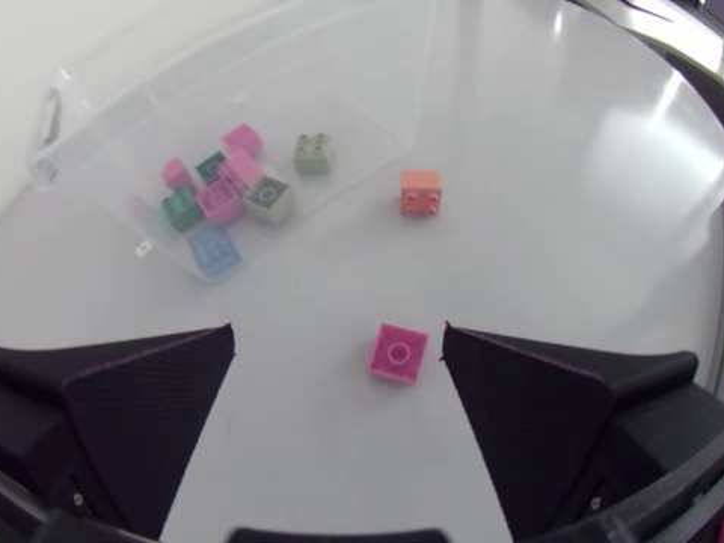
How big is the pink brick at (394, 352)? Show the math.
Actual size ≈ 3.0 cm
Edges: (374, 347), (421, 360)
Size in pixels = √((421 - 374)² + (360 - 347)²) = 49 px
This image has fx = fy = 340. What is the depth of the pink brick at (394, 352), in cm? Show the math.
Distance from the camera = focal length × actual size / size in pixels = 340 × 3.0 / 49 = 20.8 cm
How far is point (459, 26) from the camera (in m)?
0.45
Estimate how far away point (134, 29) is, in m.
0.21
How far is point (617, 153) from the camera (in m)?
0.28
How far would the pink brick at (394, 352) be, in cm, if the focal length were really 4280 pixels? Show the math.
Distance from the camera = focal length × actual size / size in pixels = 4280 × 3.0 / 49 = 262.0 cm
